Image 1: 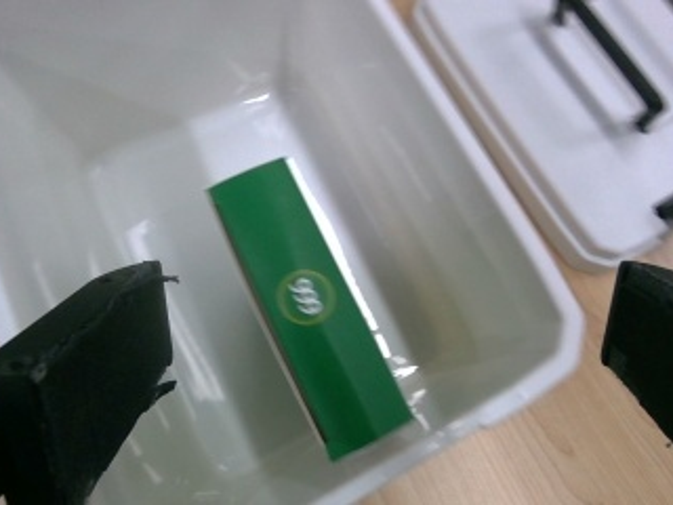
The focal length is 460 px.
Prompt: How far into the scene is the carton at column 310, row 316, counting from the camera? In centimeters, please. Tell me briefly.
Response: It's about 14 cm away.

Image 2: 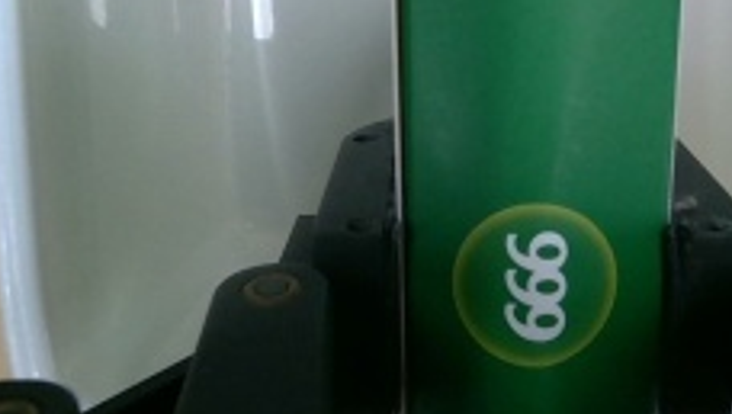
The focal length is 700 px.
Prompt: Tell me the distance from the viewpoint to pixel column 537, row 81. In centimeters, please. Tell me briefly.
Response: Somewhere near 7 cm.

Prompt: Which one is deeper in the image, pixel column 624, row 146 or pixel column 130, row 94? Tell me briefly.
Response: That's pixel column 130, row 94.

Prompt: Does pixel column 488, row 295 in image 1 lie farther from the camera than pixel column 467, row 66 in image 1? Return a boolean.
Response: False

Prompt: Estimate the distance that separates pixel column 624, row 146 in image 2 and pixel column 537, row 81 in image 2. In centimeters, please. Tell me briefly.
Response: I get 1 cm.

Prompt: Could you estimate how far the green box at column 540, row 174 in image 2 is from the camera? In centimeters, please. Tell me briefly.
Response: The green box at column 540, row 174 in image 2 sits about 7 cm away.

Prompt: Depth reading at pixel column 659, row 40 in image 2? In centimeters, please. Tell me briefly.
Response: 7 cm.

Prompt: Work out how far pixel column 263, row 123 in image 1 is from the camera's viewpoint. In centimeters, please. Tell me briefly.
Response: It's roughly 31 cm from the lens.

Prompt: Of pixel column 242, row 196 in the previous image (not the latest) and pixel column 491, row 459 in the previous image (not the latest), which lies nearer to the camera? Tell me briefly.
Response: Pretty sure it's pixel column 242, row 196 in the previous image (not the latest).

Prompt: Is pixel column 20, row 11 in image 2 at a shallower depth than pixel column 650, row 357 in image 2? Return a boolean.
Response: False

